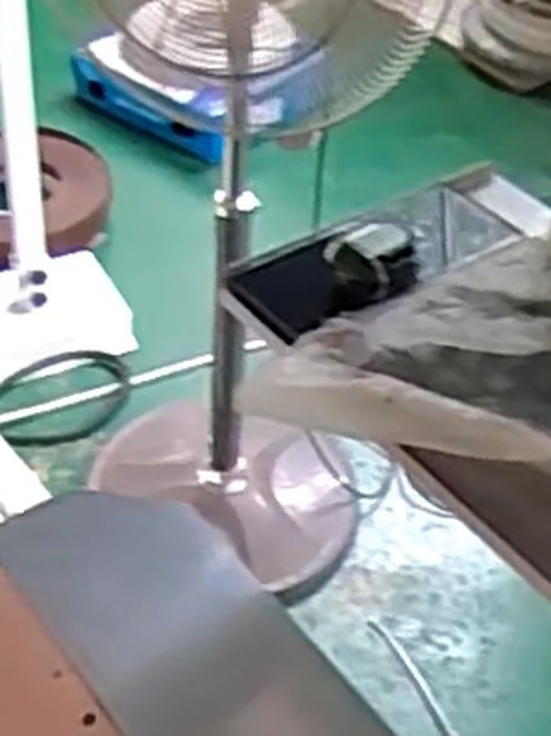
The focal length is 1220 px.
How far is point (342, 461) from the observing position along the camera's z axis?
6.238 feet

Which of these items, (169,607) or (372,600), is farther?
(372,600)

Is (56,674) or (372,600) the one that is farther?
(372,600)

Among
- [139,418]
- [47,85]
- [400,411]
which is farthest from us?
[47,85]

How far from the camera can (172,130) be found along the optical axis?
235.9 cm

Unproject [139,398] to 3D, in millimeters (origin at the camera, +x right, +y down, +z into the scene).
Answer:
(-222, 49, 2011)

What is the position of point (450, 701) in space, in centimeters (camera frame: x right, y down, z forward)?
(24.0, 45.6, 170.3)

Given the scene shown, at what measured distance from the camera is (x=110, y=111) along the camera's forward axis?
7.960ft

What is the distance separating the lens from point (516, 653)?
172.0cm

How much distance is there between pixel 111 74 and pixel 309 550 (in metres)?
1.05

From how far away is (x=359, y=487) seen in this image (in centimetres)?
189.6

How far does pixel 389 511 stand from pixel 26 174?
796 millimetres

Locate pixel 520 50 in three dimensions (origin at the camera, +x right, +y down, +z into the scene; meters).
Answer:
(0.570, -0.737, 2.774)

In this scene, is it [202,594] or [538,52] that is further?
[538,52]

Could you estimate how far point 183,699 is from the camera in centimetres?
76.5

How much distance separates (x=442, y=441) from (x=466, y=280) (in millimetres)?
143

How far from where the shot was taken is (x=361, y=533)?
1.84m

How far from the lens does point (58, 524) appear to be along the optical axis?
2.295 ft

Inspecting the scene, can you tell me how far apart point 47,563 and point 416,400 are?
269 mm

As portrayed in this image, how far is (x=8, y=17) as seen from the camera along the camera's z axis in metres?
1.71

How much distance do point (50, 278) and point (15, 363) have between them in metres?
0.15

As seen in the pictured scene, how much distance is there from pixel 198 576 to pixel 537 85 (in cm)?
228.3

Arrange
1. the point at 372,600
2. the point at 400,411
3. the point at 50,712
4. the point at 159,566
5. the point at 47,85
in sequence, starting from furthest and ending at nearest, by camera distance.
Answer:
the point at 47,85
the point at 372,600
the point at 159,566
the point at 50,712
the point at 400,411
